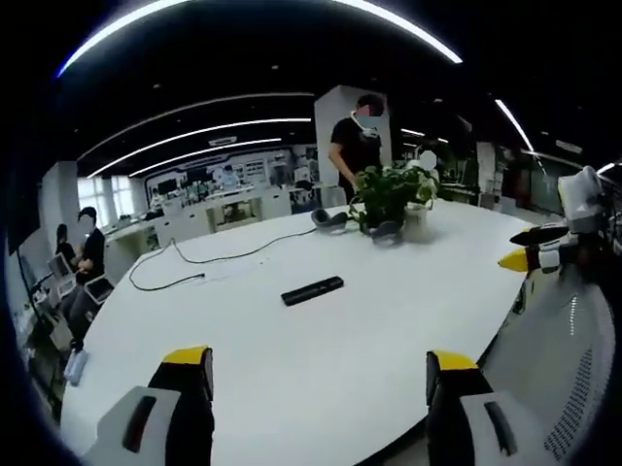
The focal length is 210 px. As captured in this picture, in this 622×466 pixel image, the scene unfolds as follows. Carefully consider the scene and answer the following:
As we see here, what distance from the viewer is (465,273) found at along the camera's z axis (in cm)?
46.1

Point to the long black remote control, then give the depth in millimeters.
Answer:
(312, 290), 459 millimeters

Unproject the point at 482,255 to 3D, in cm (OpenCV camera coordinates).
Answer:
(54.1, 2.0, 53.4)

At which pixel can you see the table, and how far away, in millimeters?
(320,350), 307 millimeters

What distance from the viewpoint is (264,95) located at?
2.750 meters

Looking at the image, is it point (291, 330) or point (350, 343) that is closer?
point (350, 343)

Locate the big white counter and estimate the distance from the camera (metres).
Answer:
(389, 320), 0.354 metres

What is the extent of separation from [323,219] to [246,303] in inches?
21.97

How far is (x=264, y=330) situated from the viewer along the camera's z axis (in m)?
0.358

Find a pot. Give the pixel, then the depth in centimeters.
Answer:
[389,198], 69.6 centimeters

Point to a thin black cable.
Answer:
(192, 277)

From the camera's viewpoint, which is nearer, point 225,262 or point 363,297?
point 363,297

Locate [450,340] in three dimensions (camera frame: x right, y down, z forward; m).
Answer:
(0.223, 0.156, 0.279)

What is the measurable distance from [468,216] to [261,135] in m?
5.058

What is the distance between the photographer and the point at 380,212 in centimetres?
73.6

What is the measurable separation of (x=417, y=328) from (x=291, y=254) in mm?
469

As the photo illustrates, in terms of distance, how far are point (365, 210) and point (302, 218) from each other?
42.9 cm

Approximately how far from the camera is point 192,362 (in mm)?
78

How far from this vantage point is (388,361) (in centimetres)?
26.9

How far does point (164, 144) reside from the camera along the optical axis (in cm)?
346.3

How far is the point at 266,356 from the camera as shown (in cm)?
29.8

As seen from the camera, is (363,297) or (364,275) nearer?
(363,297)
